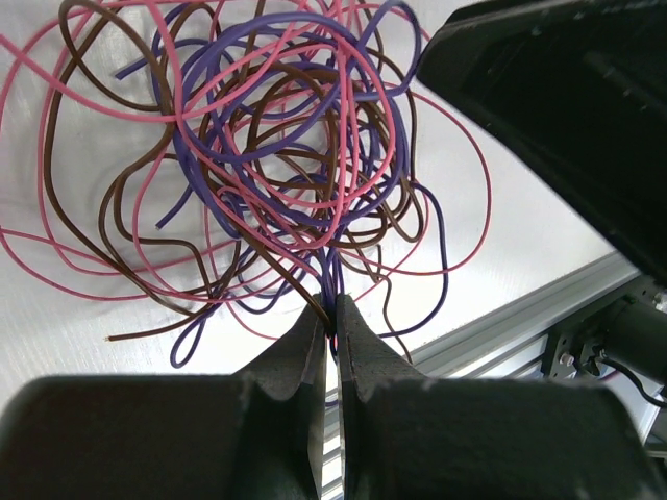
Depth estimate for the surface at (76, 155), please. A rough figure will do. The estimated depth of the surface at (76, 155) from the camera is 13 cm.
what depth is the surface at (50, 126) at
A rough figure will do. Looking through the camera, the surface at (50, 126) is about 12 cm away.
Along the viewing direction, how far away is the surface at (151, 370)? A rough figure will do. In this image, the depth of the surface at (151, 370) is roughly 17 cm.
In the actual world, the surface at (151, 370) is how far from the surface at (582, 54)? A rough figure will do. The actual distance between the surface at (151, 370) and the surface at (582, 54) is close to 18 cm.
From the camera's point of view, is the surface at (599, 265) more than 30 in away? No
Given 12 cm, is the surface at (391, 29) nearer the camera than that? No
